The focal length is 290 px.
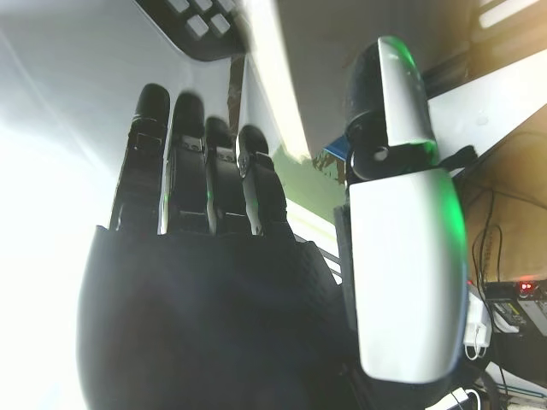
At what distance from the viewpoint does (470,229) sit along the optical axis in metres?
0.87

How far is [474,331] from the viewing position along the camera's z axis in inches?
32.24

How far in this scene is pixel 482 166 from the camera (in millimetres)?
957
